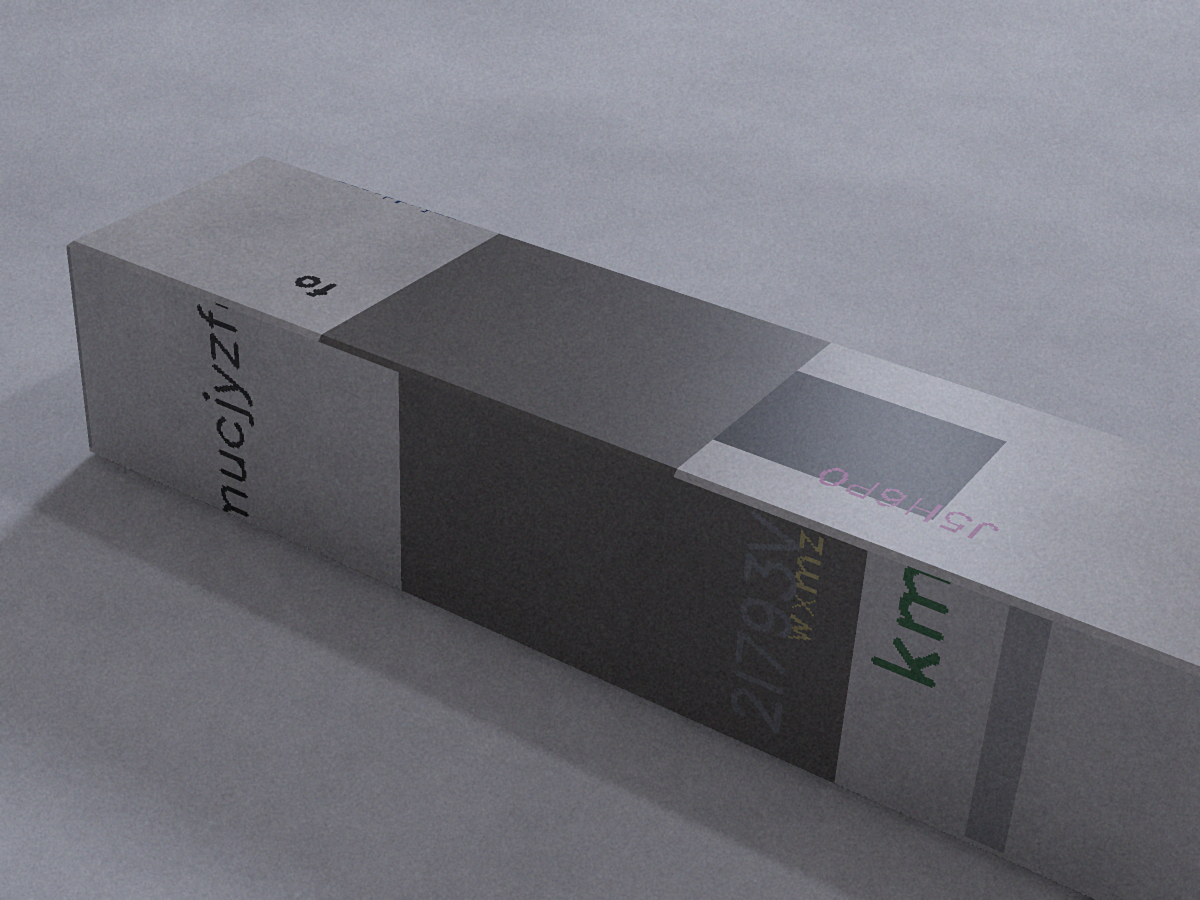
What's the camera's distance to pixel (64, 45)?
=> The camera sees pixel (64, 45) at a depth of 46.1 cm.
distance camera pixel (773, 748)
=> The scene depth at pixel (773, 748) is 24.5 cm.
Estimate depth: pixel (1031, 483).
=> Along the camera's viewing axis, pixel (1031, 483) is 23.6 cm out.
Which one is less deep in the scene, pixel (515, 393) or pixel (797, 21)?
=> Looking at pixel (515, 393) and pixel (797, 21), what sits nearer the lens is pixel (515, 393).
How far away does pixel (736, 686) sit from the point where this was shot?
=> The z-distance from the camera to pixel (736, 686) is 24.4 cm.
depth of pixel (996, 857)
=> From the lens, pixel (996, 857) is about 23.3 cm away.
